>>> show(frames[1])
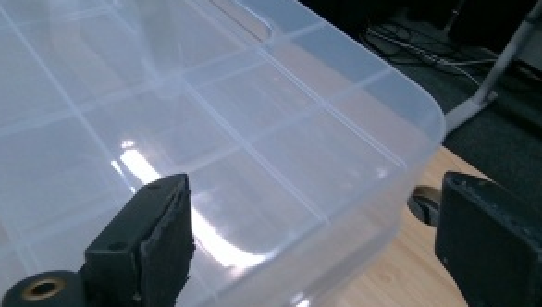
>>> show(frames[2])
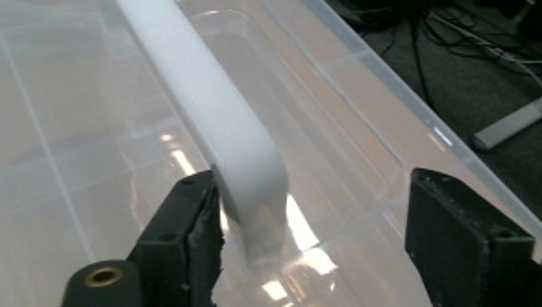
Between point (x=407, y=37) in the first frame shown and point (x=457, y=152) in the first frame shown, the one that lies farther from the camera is point (x=407, y=37) in the first frame shown.
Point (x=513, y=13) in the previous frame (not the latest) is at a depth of 1.7 metres.
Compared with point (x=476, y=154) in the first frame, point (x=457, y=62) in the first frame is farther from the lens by 0.4 metres.
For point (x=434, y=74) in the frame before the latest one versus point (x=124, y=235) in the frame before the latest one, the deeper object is point (x=434, y=74) in the frame before the latest one.
